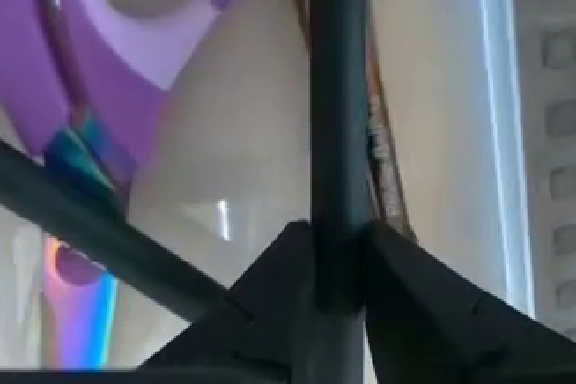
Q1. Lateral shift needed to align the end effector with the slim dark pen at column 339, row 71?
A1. Left 3 millimetres

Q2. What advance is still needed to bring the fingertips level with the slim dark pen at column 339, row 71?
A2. 6 millimetres

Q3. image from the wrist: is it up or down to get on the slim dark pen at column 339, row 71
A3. Up

